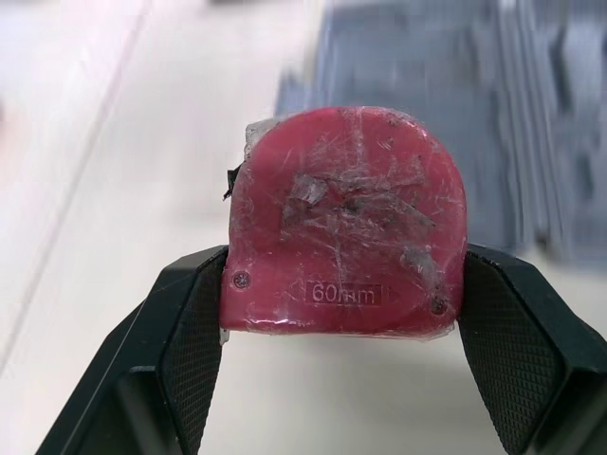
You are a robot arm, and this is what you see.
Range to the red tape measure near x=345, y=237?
0.087 metres
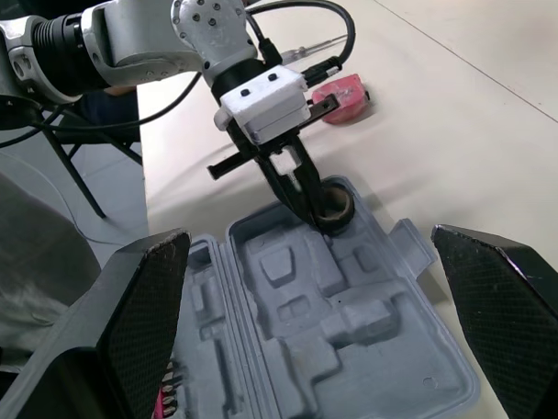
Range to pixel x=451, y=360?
0.217 metres
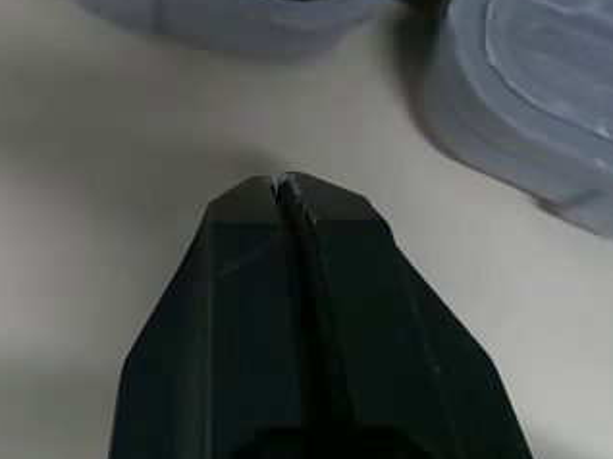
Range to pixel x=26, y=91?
0.101 metres
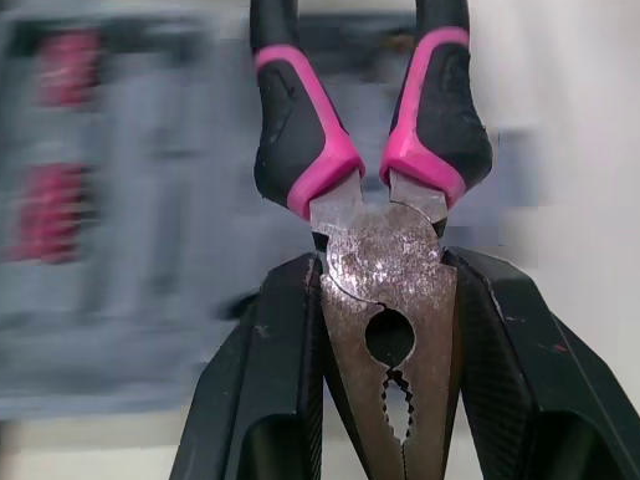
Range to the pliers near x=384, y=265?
0.085 metres
